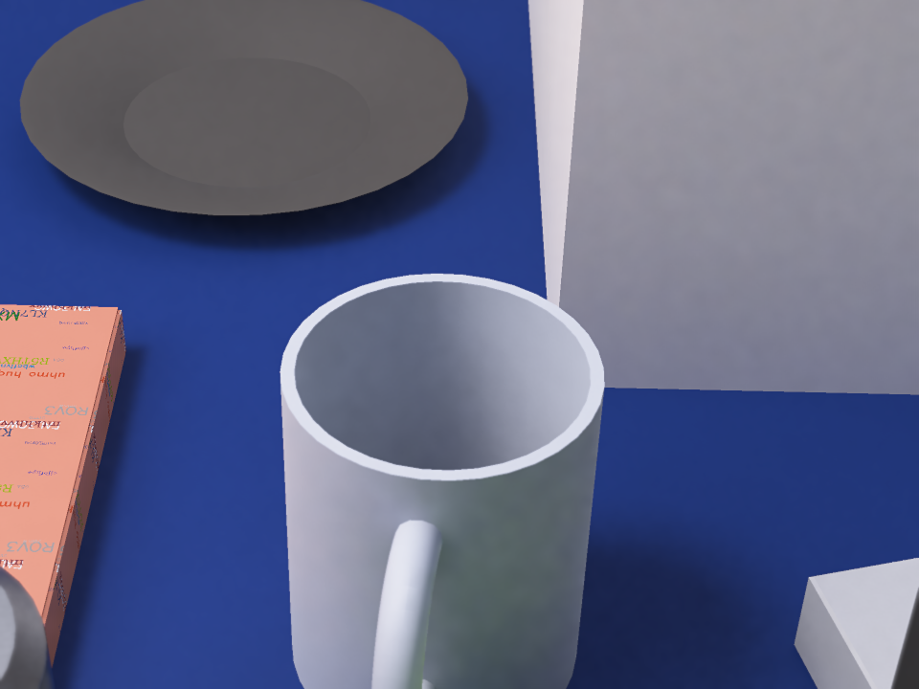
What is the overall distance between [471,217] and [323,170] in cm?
5.4

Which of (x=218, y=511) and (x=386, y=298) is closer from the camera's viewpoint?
(x=386, y=298)

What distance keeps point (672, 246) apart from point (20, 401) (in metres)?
0.182

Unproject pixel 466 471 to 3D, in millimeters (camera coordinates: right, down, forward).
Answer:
(1, 26, 362)

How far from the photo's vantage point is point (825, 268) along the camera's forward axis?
49.3cm

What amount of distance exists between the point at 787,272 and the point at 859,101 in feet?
0.183

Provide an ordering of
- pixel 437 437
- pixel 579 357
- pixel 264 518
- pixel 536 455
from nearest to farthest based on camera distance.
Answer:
pixel 536 455 < pixel 579 357 < pixel 437 437 < pixel 264 518

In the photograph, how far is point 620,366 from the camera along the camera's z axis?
0.515 m

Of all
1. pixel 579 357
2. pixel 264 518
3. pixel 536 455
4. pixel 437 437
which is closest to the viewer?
pixel 536 455

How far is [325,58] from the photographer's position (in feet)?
2.140

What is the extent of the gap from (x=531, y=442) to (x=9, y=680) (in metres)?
0.195

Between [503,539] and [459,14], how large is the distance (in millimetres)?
362

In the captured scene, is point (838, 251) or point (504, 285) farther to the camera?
point (838, 251)

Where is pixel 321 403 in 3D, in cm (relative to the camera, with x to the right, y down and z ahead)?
(-3.2, 1.4, 41.4)

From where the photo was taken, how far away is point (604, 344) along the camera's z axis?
51.0 centimetres

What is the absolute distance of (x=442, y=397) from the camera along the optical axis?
1.424ft

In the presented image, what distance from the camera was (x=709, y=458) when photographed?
1.630 feet

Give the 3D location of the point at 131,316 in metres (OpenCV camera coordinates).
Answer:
(-0.099, -0.009, 0.540)

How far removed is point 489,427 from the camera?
437mm

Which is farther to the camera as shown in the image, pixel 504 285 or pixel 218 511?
pixel 218 511

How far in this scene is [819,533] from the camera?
475 millimetres

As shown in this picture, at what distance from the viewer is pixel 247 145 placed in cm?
60.8

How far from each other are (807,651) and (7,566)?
196 millimetres
